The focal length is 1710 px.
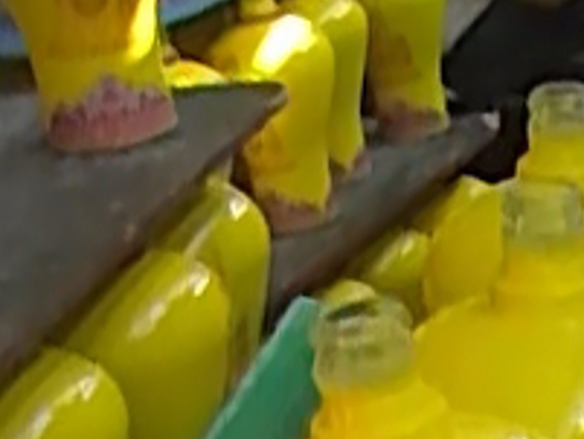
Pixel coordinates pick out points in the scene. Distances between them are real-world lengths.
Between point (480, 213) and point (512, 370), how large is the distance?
10.7cm

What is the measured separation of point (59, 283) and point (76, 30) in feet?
0.522

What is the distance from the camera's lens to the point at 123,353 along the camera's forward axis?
82.3 centimetres

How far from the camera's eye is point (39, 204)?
0.774 m

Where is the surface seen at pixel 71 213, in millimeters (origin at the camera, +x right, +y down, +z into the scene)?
(-96, -3, 748)

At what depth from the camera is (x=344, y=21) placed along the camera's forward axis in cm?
129.6

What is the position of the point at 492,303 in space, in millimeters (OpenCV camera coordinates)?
(61, 26, 521)

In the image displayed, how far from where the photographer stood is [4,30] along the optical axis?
1194 mm

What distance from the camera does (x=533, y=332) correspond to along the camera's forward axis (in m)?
0.518

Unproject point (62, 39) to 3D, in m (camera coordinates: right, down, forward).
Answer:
(-0.107, -0.084, 0.796)

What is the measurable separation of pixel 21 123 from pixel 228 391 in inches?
7.57

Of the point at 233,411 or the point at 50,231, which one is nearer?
the point at 50,231

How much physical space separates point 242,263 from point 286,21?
11.60 inches

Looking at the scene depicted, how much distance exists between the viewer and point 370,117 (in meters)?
1.477

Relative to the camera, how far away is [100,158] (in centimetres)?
83.4

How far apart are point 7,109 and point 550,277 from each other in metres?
0.495

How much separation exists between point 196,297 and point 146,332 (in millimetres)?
30

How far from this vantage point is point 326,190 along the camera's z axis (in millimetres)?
1348

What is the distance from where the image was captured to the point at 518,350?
52.8 cm
